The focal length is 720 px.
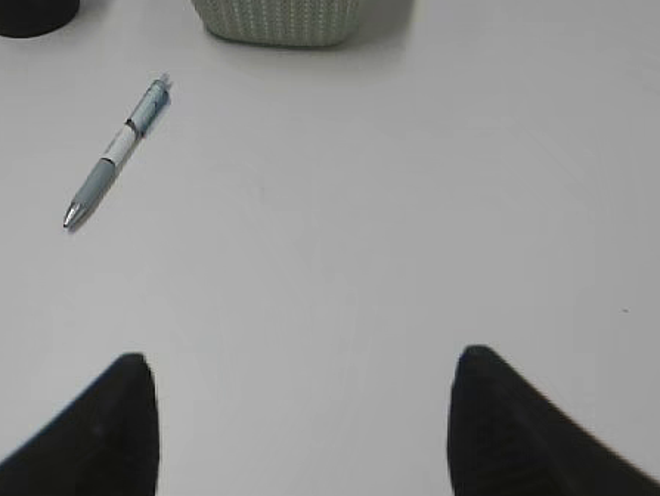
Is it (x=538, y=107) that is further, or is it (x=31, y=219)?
(x=538, y=107)

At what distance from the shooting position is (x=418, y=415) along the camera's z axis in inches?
14.22

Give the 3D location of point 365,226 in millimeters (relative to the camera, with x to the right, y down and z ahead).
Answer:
(21, -13, 437)

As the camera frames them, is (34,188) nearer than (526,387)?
No

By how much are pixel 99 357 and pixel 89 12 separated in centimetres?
31.3

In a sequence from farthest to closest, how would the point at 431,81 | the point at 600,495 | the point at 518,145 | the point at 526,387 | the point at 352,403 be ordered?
the point at 431,81
the point at 518,145
the point at 352,403
the point at 526,387
the point at 600,495

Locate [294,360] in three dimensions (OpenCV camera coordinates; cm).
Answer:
(-1.9, 5.9, 37.8)

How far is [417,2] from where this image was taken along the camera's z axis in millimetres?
581

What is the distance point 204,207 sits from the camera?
44.4 cm

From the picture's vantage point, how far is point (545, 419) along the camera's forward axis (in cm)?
9.4

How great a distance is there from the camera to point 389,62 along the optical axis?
535 millimetres

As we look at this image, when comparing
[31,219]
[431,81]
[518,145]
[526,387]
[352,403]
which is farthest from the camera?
[431,81]

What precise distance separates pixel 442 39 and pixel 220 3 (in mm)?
167

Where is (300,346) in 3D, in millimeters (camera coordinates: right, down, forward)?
(-16, 52, 384)

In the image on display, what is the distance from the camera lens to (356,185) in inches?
18.03

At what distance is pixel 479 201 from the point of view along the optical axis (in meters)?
0.451

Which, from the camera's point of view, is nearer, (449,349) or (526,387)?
(526,387)

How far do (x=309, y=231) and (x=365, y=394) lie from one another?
112 mm

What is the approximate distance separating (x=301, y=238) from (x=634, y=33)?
1.051ft

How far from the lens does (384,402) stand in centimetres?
36.5

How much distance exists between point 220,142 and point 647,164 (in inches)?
10.91

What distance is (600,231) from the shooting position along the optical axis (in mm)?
439

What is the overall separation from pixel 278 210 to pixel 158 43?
19.1 cm
